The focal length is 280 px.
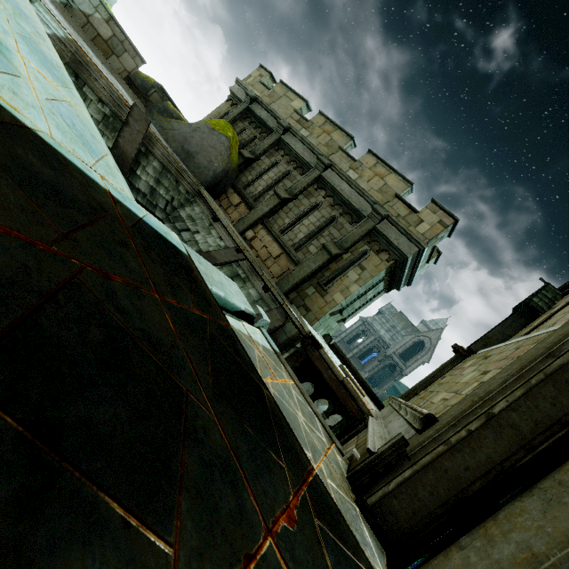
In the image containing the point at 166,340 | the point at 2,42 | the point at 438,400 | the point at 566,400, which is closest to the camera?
the point at 166,340

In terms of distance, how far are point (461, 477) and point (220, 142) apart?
13.3 m

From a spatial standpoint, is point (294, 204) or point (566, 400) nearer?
point (566, 400)

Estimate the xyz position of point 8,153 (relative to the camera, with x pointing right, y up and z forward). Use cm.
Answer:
(-111, 53, 114)

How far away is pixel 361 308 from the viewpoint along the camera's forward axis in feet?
42.5

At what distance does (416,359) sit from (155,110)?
46.7 m

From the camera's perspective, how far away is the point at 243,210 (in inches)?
510

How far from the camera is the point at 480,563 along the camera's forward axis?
130 centimetres

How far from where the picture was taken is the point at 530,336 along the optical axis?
6.59 meters

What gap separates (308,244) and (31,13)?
30.2ft

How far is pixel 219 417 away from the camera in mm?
1195

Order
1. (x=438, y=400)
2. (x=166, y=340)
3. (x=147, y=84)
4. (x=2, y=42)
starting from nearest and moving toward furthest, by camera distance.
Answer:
(x=166, y=340), (x=2, y=42), (x=438, y=400), (x=147, y=84)

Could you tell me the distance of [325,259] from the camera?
10.7 metres

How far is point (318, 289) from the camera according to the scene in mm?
10961

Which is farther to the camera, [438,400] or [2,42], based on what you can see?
[438,400]

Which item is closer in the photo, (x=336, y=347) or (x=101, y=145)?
(x=101, y=145)

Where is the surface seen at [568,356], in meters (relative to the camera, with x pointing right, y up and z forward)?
(3.10, -0.78, 3.10)

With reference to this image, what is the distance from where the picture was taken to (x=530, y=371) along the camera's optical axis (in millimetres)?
3268

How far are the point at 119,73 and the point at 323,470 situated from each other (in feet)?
45.9

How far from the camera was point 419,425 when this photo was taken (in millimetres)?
3779

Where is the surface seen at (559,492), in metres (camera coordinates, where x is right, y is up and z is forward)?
(1.32, -1.00, 1.36)

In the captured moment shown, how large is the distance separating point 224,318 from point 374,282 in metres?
9.73

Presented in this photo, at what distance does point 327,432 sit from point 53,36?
33.2 ft
